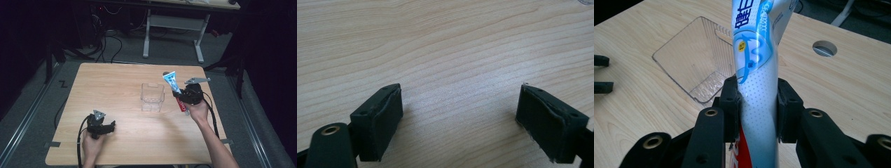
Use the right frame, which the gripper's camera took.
### Estimate depth: the tube at <755, 70>. Report lengths in inches. Return JSON.
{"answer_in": 3.3}

### Estimate the distance from the camera to point <741, 101>. Report lengths in inches. Return JSON.
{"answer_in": 3.4}

### Estimate the camera's range to the bin at <695, 59>. Report lengths in inches. Return JSON.
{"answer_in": 9.9}

